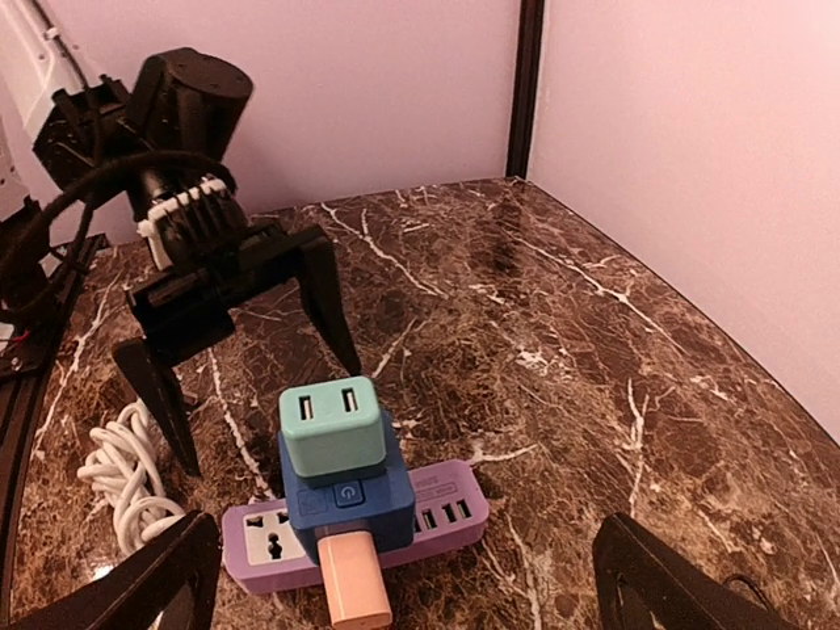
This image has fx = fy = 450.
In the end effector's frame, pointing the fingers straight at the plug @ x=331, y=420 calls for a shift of 0.030 metres to the left and 0.023 metres down.
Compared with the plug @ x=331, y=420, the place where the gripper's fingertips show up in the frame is lower.
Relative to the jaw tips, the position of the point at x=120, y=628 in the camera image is lower.
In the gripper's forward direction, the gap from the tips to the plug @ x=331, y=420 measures 0.075 metres.
